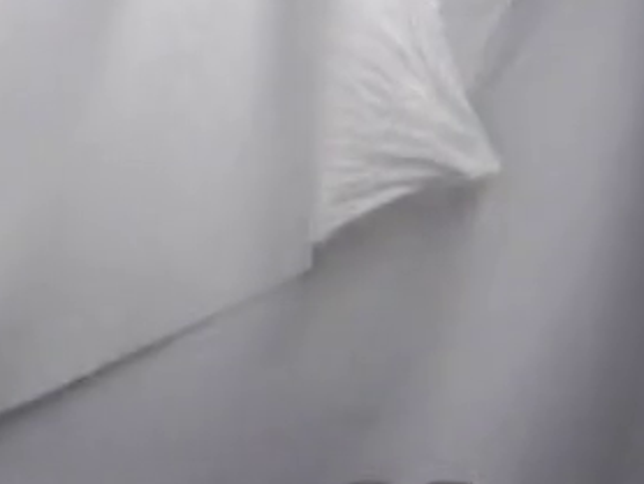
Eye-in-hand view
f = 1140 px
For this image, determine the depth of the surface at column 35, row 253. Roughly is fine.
About 115 cm
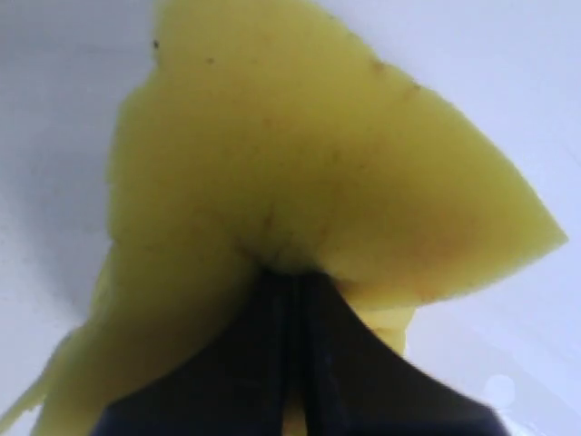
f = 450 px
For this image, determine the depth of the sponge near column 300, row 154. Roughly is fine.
About 13 cm
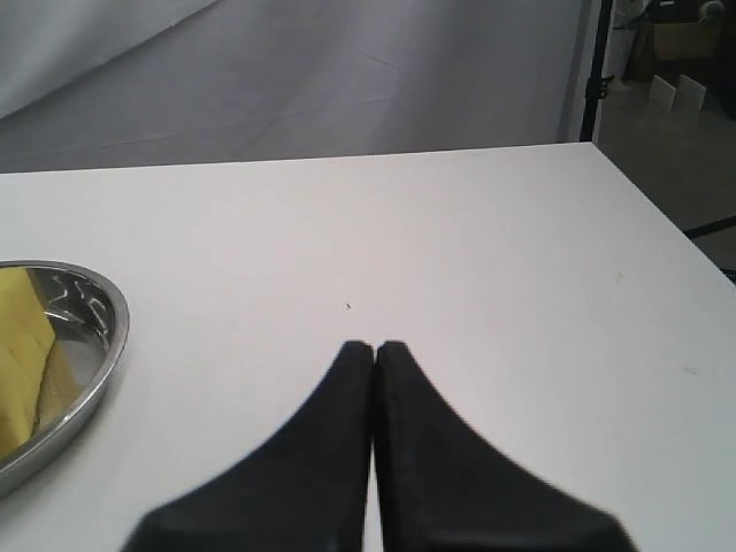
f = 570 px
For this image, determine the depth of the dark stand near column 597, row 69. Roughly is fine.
About 102 cm
